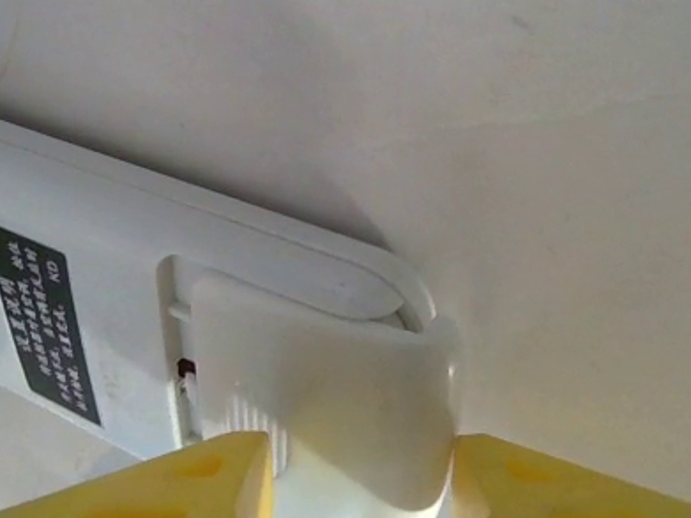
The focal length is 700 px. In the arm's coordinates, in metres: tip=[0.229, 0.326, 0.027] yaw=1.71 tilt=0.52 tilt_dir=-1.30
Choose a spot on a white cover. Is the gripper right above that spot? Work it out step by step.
White cover: pixel (320, 384)
Going straight down, the gripper lands at: (363, 465)
Error right in the picture ≈ -0.004 m
Error up in the picture ≈ 0.016 m
Picture right, in the arm's axes = (cos(yaw), sin(yaw)) = (cos(1.71), sin(1.71)) = (-0.139, 0.990)
Picture up, in the arm's axes = (-sin(yaw), cos(yaw)) = (-0.990, -0.139)
Move = error right * picture right + error up * picture up = -0.004 * (-0.139, 0.990) + 0.016 * (-0.990, -0.139) = (-0.015, -0.006) m
New position = tip + move = (0.229, 0.326) + (-0.015, -0.006) = (0.214, 0.320) m
Length of the move = sqrt((-0.015)^2 + (-0.006)^2) = 0.016 m
Lined up (within 0.02 m)? 0.016 < 0.02, so yes
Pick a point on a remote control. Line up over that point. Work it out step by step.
Remote control: pixel (4, 218)
Going straight down, the gripper lands at: (363, 465)
Error right in the picture ≈ -0.055 m
Error up in the picture ≈ 0.027 m
Picture right, in the arm's axes = (cos(yaw), sin(yaw)) = (cos(1.71), sin(1.71)) = (-0.139, 0.990)
Picture up, in the arm's axes = (-sin(yaw), cos(yaw)) = (-0.990, -0.139)
Move = error right * picture right + error up * picture up = -0.055 * (-0.139, 0.990) + 0.027 * (-0.990, -0.139) = (-0.019, -0.058) m
New position = tip + move = (0.229, 0.326) + (-0.019, -0.058) = (0.210, 0.268) m
Length of the move = sqrt((-0.019)^2 + (-0.058)^2) = 0.061 m
Lined up before moving (within 0.02 m)? 0.061 >= 0.02, so no
